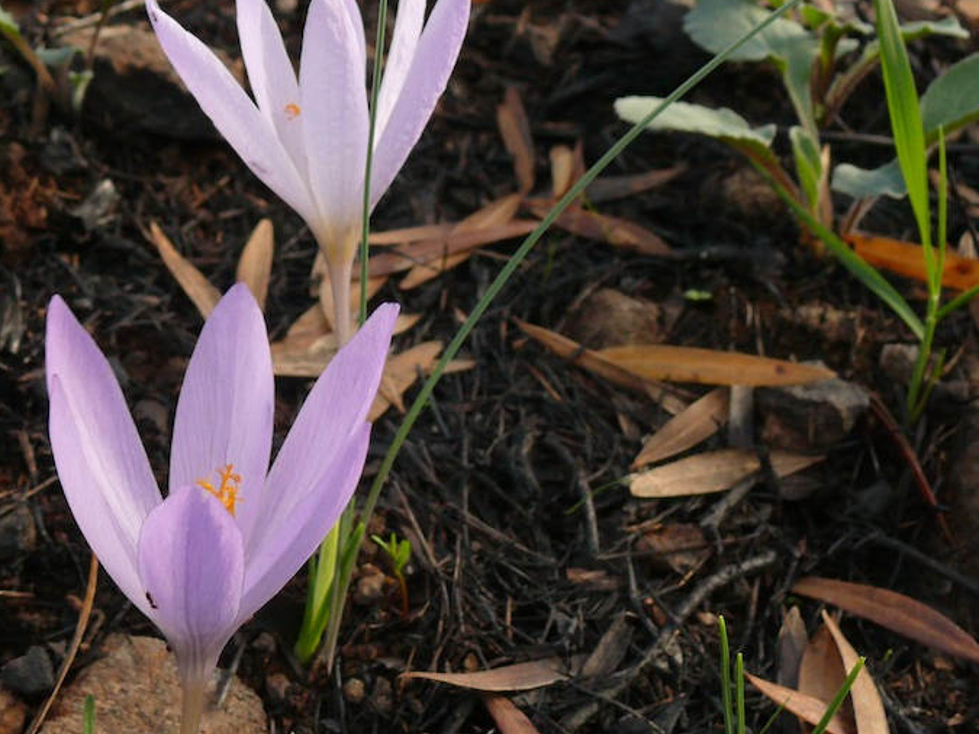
How far from the camera would you say the flower petal at (97, 450) is? A rough figure will do.
=> 11 in
Compare point (476, 256) with point (495, 551): which one is closer to the camera?
=> point (495, 551)
How far away does point (770, 473) sit from the point where this was shot? A rough figure will do.
=> 15 in
